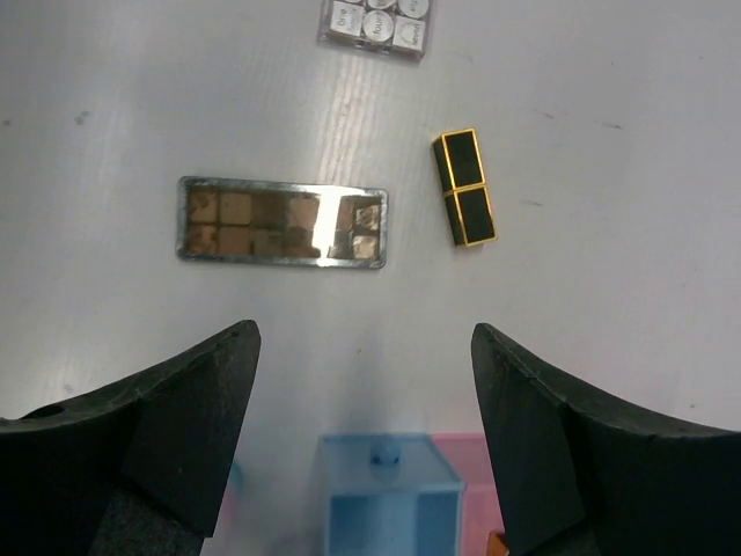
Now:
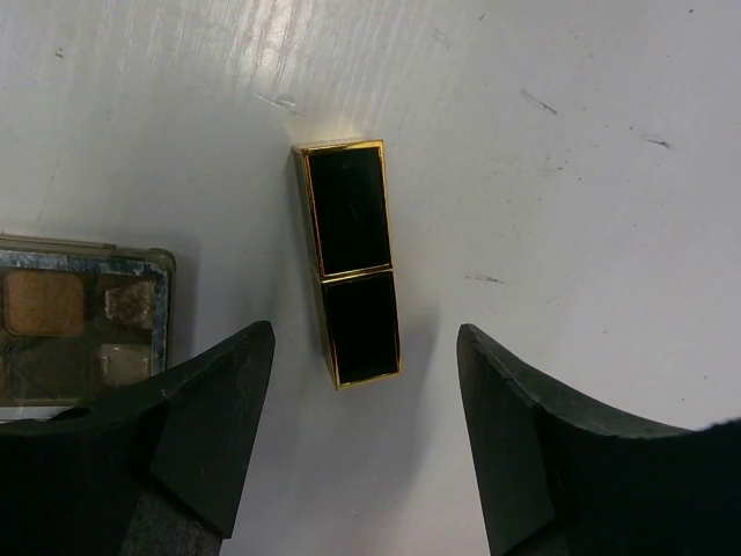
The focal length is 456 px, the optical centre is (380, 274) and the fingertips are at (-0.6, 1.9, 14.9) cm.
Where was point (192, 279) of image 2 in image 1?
[393, 205]
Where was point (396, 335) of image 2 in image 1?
[490, 218]
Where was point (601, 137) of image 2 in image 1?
[581, 126]
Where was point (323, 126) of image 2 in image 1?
[445, 131]
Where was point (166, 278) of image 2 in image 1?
[384, 201]
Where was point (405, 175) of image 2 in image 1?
[485, 148]
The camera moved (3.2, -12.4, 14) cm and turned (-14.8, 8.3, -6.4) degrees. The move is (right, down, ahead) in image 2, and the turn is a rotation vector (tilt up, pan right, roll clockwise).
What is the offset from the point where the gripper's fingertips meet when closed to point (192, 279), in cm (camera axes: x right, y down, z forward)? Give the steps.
Same point in image 1: (393, 205)
Lens distortion: small
Corrected for the turn = (393, 205) rotated by (14.8, -8.3, 6.4) degrees = (340, 74)
Parallax in y = 74 - 279 = -205 px
Pixels from centre = 74 - 274 = -200 px
Depth = (focal length · move down - pixels from centre · move ahead) / parallax = (456 · (-12.4) - (-200) · 14) / (-205) = (-5654.4 - (-2800)) / (-205) = -2854.4 / (-205) = 13.9 cm
Right of the camera = (x - centre x) · depth / focal length = (192 - 380) · 13.9 / 456 = -5.7 cm
Down from the camera = (y - centre y) · depth / focal length = (279 - 274) · 13.9 / 456 = 0.2 cm
Offset = (right, down, depth) - fingertips = (-5.7, 0.2, 13.9) - (-0.6, 1.9, 14.9) = (-5.1, -1.7, -1.0) cm
Between the fingers? no
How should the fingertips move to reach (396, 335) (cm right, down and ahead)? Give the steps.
Same point in image 1: (490, 218)
Lens distortion: small
Corrected for the turn = (490, 218) rotated by (14.8, -8.3, 6.4) degrees = (439, 105)
Parallax in y = 105 - 335 = -230 px
Pixels from centre = 105 - 274 = -169 px
Depth = (focal length · move down - pixels from centre · move ahead) / parallax = (456 · (-12.4) - (-169) · 14) / (-230) = (-5654.4 - (-2366)) / (-230) = -3288.4 / (-230) = 14.3 cm
Right of the camera = (x - centre x) · depth / focal length = (396 - 380) · 14.3 / 456 = 0.5 cm
Down from the camera = (y - centre y) · depth / focal length = (335 - 274) · 14.3 / 456 = 1.9 cm
Offset = (right, down, depth) - fingertips = (0.5, 1.9, 14.3) - (-0.6, 1.9, 14.9) = (1.1, 0.0, -0.6) cm
Between the fingers? yes
